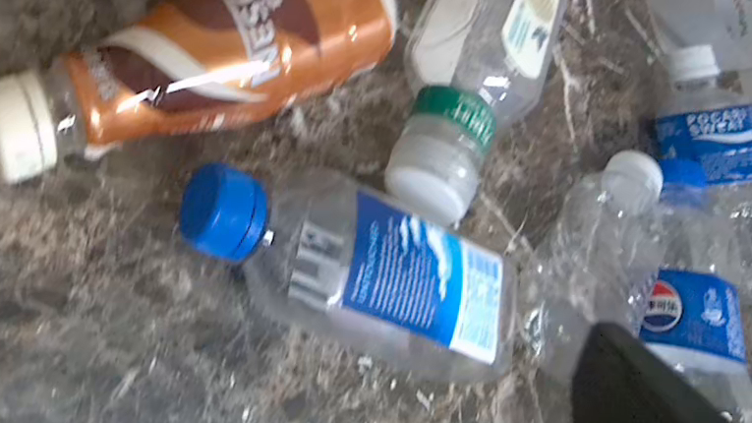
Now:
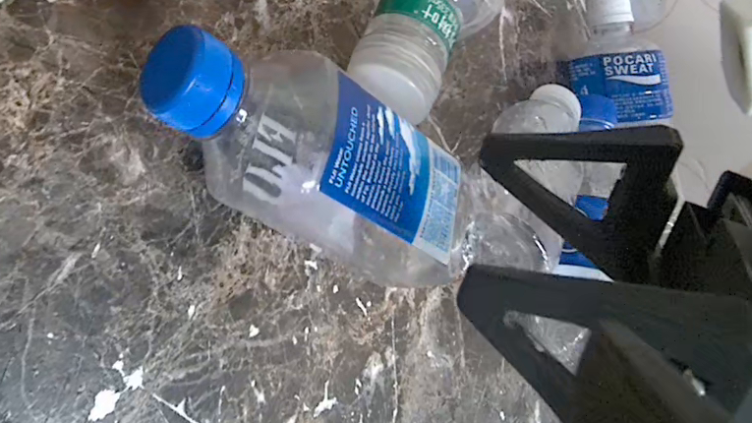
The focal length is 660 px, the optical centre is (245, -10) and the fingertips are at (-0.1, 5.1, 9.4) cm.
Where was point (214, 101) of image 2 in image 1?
[241, 229]
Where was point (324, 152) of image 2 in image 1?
[345, 270]
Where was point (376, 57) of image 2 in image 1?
[408, 160]
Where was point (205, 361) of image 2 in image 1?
out of view
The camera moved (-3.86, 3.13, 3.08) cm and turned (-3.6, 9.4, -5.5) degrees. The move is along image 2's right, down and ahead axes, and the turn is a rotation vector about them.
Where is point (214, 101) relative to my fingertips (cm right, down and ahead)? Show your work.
In image 1: (241, 229)
Lens distortion: small
Without the rotation = (241, 229) rotated by (3.6, -9.4, 5.5) degrees = (112, 180)
Shift in x = 112 - 214 = -102 px
Pixels from centre = 112 - 245 = -133 px
Depth = (focal length * move right - pixels from centre * move ahead) / shift = (660 * (-3.86) - (-133) * 3.08) / (-102) = (-2547.6 - (-409.64)) / (-102) = -2137.96 / (-102) = 21.0 cm
Right of the camera ~ -1.0 cm
Down from the camera ~ 3.3 cm
From the fingertips = (right, down, depth) - fingertips = (-1.0, 3.3, 21.0) - (-0.1, 5.1, 9.4) = (-0.9, -1.8, 11.6) cm
Is that point where the fingertips would close? no
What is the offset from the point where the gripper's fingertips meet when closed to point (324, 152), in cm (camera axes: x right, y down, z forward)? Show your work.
In image 1: (345, 270)
Lens distortion: small
Without the rotation = (345, 270) rotated by (3.6, -9.4, 5.5) degrees = (211, 223)
Shift in x = 211 - 324 = -113 px
Pixels from centre = 211 - 245 = -34 px
Depth = (focal length * move right - pixels from centre * move ahead) / shift = (660 * (-3.86) - (-34) * 3.08) / (-113) = (-2547.6 - (-104.72)) / (-113) = -2442.88 / (-113) = 21.6 cm
Right of the camera ~ 2.6 cm
Down from the camera ~ 5.0 cm
From the fingertips = (right, down, depth) - fingertips = (2.6, 5.0, 21.6) - (-0.1, 5.1, 9.4) = (2.7, -0.1, 12.2) cm
Is that point where the fingertips would close? no
